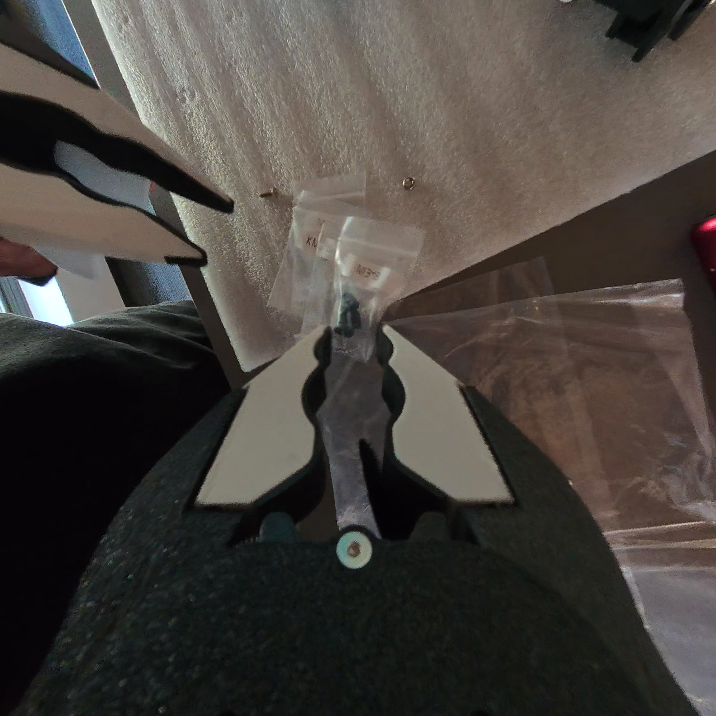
The image puts point (659, 316) at a depth of 0.12 metres.
Of point (154, 349) and point (615, 269), the more distant from the viewpoint is point (154, 349).
The direct distance between point (640, 573) and point (659, 316) works out to 0.11 metres.
Point (640, 573) is at a depth of 0.13 metres.
Judging by eye, point (672, 356) is 0.12 metres from the camera.
